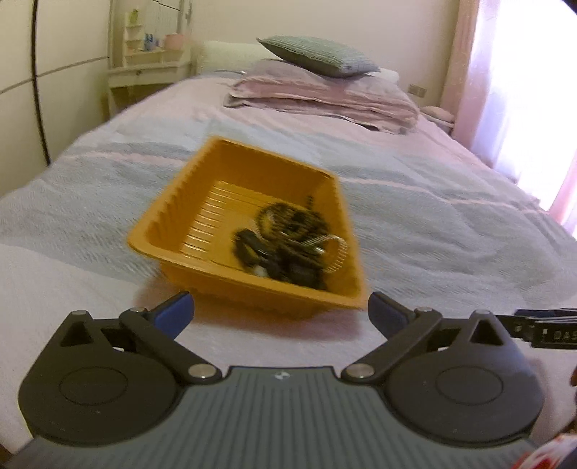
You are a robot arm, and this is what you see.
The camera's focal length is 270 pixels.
**Who's closer to the camera, the spot at (220, 298) or the spot at (269, 226)? Format: JSON**
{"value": "spot at (220, 298)"}

**Who's closer to the camera, the spot at (227, 45) or the spot at (152, 124)? Format: JSON**
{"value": "spot at (152, 124)"}

**Who's closer to the camera, the spot at (250, 77) or the spot at (72, 212)? Format: JSON**
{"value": "spot at (72, 212)"}

